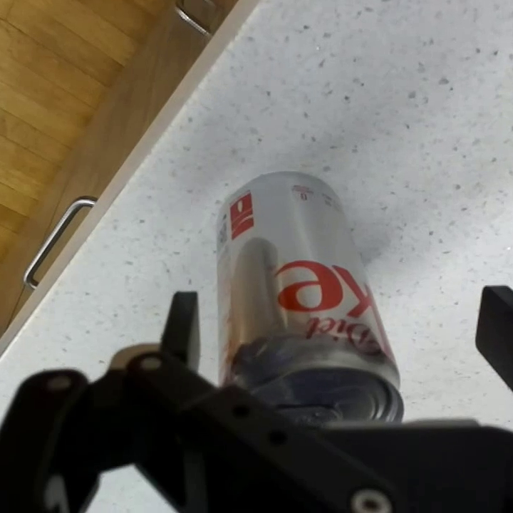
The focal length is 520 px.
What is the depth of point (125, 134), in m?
0.571
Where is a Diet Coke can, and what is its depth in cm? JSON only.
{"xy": [308, 357], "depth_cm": 15.0}
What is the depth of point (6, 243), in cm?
130.8
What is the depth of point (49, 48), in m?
1.010
